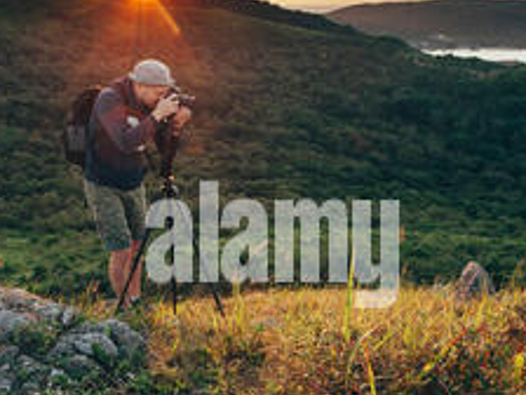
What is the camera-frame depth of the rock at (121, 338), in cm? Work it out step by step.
Edges: (114, 319), (142, 359)
Physical size across the view ~ 34.8 cm
Size in the image = sqrt((142 - 114)**2 + (359 - 319)**2) = 49 px
Focal length ~ 520 px
Depth = focal length * physical size / size in the image = 520 * 34.8 / 49 = 369.3 cm
